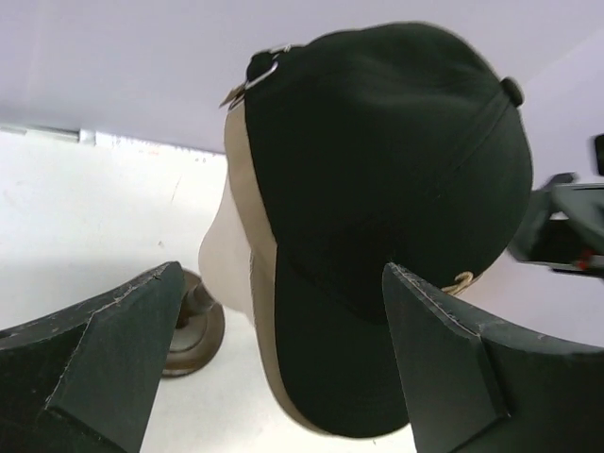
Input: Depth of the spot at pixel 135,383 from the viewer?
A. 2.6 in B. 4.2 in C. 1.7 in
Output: B. 4.2 in
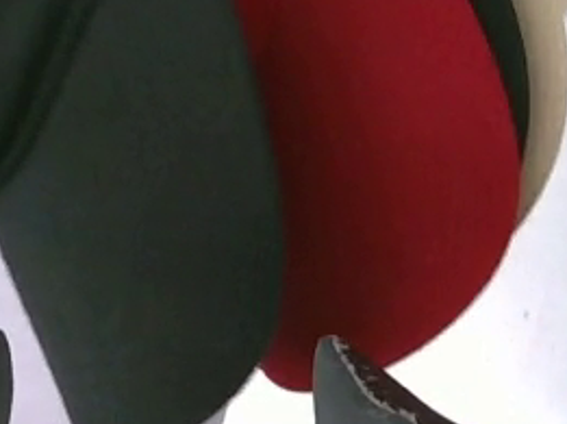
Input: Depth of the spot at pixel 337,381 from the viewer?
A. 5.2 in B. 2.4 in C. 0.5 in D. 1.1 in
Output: A. 5.2 in
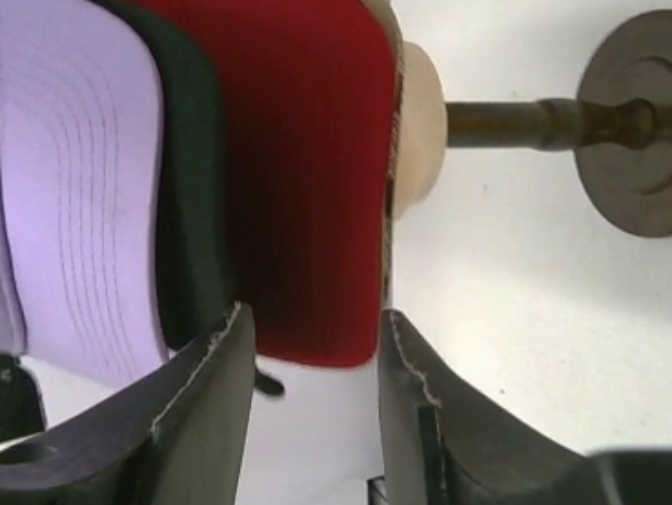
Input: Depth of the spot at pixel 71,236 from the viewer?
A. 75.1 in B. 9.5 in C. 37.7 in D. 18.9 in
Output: B. 9.5 in
